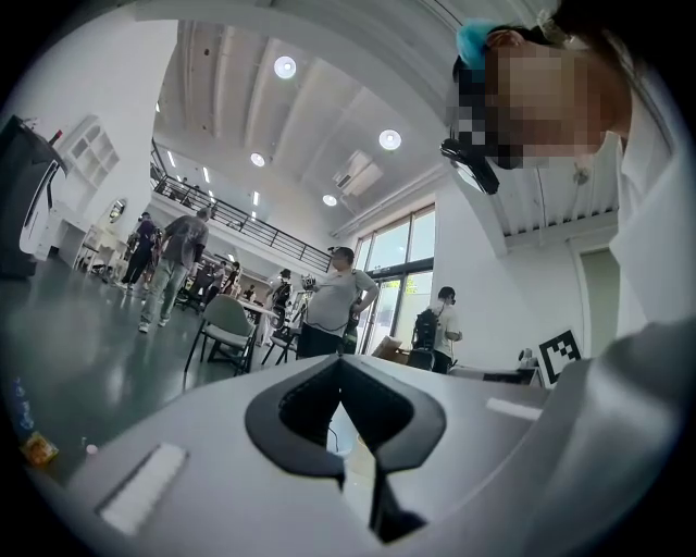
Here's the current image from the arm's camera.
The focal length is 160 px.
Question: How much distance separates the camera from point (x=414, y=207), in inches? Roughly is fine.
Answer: It's roughly 185 in from the lens.

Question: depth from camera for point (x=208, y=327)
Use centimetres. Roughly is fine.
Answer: 128 cm or so.

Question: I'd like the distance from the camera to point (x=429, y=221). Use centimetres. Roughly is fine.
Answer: Somewhere near 423 cm.

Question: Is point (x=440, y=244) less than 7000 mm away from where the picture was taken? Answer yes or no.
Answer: yes

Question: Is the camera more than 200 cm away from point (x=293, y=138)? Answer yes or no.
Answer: yes

